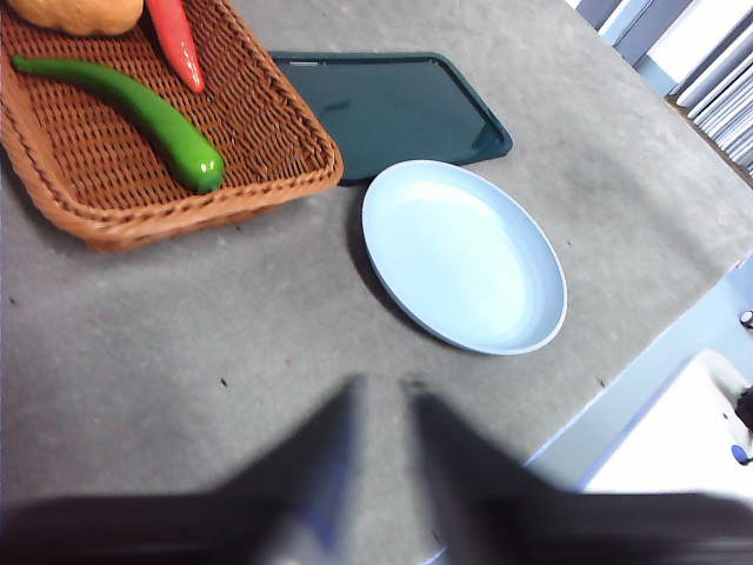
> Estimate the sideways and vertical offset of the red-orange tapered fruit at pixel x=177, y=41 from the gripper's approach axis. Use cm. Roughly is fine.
left: 16 and up: 10
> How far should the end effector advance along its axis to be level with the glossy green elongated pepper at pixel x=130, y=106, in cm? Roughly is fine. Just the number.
27
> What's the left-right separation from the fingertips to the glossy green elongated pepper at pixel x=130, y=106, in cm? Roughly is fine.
left: 17
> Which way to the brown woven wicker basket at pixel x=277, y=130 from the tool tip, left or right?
left
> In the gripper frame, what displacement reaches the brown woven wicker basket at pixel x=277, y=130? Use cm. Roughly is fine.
left: 8, up: 4 and forward: 30
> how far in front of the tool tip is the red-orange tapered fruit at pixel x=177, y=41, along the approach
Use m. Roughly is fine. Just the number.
0.34
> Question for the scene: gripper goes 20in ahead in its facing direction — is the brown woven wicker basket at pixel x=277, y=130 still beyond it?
no
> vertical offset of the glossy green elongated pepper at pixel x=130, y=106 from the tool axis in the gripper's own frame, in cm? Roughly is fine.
up: 6
